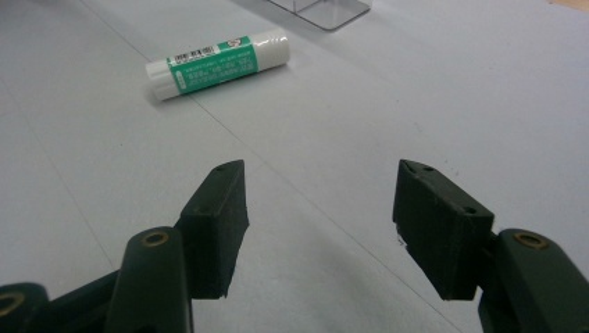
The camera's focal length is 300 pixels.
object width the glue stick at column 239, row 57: 24 millimeters
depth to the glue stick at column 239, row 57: 204 millimeters
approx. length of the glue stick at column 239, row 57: 95 millimeters
